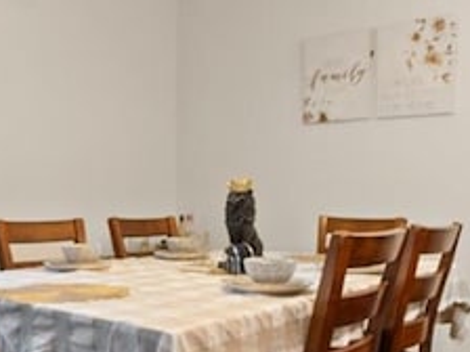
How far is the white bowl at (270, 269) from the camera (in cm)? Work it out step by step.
Opposite edges: (245, 269), (296, 269)
True span: about 13.7 cm
Apparent span = 296 - 245 = 51 px
Focal length: about 630 px
Distance = focal length * true span / apparent span = 630 * 13.7 / 51 = 169.2 cm
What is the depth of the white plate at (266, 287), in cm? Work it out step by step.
Opposite edges: (223, 286), (309, 288)
True span: about 23.2 cm
Apparent span = sqrt((309 - 223)^2 + (288 - 286)^2) = 86 px
Distance = focal length * true span / apparent span = 630 * 23.2 / 86 = 170.0 cm
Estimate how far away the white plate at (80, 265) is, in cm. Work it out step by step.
Opposite edges: (43, 266), (109, 265)
True span: about 23.3 cm
Apparent span = sqrt((109 - 43)^2 + (266 - 265)^2) = 66 px
Distance = focal length * true span / apparent span = 630 * 23.3 / 66 = 222.4 cm
